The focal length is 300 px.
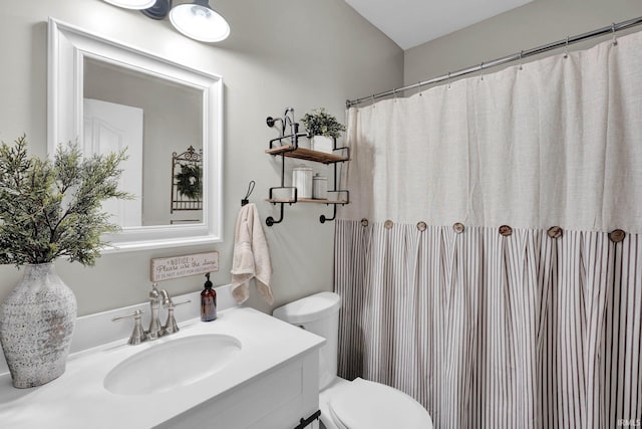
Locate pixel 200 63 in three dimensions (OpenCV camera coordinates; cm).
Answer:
(-48, -60, 118)

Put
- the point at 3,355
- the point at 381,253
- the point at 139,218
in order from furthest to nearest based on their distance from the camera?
the point at 381,253 → the point at 139,218 → the point at 3,355

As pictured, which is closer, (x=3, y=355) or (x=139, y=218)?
(x=3, y=355)

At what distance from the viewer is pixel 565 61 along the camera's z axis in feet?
3.92

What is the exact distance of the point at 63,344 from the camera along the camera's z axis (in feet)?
2.51

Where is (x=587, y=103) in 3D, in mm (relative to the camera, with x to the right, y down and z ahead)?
(1035, -429, 1149)

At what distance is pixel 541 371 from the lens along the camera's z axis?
127cm

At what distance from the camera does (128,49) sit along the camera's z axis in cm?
99

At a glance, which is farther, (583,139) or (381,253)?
(381,253)

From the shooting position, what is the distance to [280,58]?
4.83 feet

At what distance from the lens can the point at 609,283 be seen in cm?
112

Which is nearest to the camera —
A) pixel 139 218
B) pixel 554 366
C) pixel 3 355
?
pixel 3 355

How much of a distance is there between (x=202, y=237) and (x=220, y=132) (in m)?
0.44

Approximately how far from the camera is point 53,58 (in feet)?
2.81

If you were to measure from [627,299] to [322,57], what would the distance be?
5.79 ft

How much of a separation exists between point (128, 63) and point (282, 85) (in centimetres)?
68

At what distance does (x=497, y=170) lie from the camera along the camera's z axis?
1350 millimetres

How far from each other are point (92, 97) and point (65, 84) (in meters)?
0.07

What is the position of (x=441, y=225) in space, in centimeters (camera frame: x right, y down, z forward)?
(62, 6, 152)

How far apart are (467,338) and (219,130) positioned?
1.49 meters

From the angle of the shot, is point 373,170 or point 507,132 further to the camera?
point 373,170

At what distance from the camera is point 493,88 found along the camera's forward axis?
1360 mm

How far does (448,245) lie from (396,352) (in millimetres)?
692
